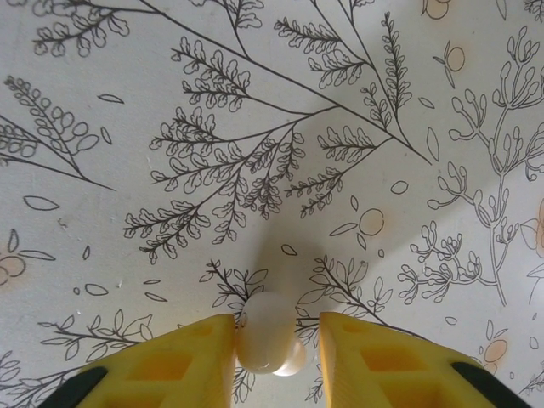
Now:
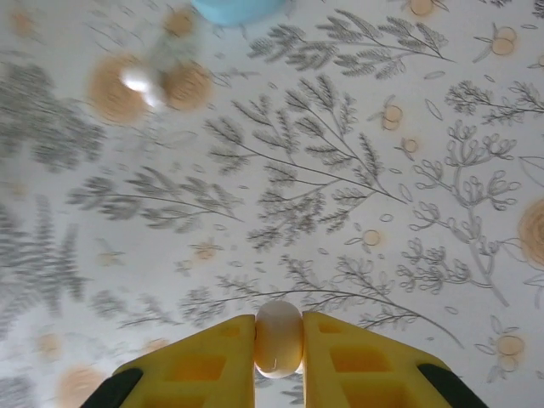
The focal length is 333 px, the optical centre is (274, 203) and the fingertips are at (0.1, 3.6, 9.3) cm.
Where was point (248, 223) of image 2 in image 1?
[126, 195]
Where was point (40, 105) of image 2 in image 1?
out of view
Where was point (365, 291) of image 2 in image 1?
[350, 311]
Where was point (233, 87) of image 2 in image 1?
out of view
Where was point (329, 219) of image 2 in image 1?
[308, 188]
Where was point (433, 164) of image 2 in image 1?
[477, 99]
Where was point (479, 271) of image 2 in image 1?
[491, 265]
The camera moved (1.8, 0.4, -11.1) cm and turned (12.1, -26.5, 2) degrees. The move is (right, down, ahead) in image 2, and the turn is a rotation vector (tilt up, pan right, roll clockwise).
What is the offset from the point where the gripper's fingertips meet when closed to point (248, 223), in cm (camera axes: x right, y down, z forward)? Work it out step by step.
In image 1: (126, 195)
Lens distortion: small
Corrected for the turn = (126, 195) rotated by (-12.1, 26.5, -2) degrees = (289, 267)
Shift in y = 267 − 223 = 44 px
Pixels from centre = 267 − 203 = 64 px
Depth = (focal length × move down − pixels from centre × move ahead) / shift = (333 × 0.4 − 64 × (-11.1)) / 44 = (133.2 − (-710.4)) / 44 = 843.6 / 44 = 19.2 cm
Right of the camera = (x − centre x) × depth / focal length = (248 − 274) × 19.2 / 333 = -1.5 cm
Down from the camera = (y − centre y) × depth / focal length = (223 − 203) × 19.2 / 333 = 1.2 cm
From the fingertips = (right, down, depth) − fingertips = (-1.5, 1.2, 19.2) − (0.1, 3.6, 9.3) = (-1.6, -2.4, 9.9) cm
If I closed now, would that point be between the fingertips? no
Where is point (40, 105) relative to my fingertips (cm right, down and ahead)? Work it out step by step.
In image 1: out of view, so can't triangulate
Estimated depth ≈ 20.7 cm
Right of the camera ≈ -14.8 cm
Down from the camera ≈ -6.2 cm
From the fingertips = (right, down, depth) − fingertips = (-14.8, -6.2, 20.7) − (0.1, 3.6, 9.3) = (-14.9, -9.8, 11.4) cm
If I closed now, would that point be between the fingertips? no
